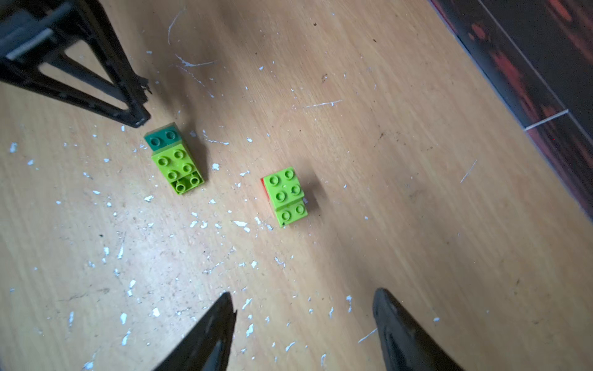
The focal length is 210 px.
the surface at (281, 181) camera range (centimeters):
21
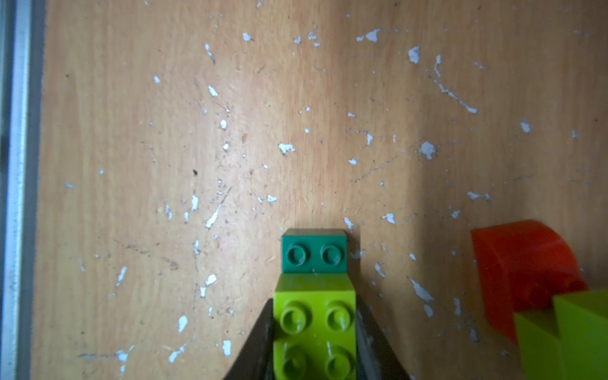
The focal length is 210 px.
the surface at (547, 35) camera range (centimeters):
11
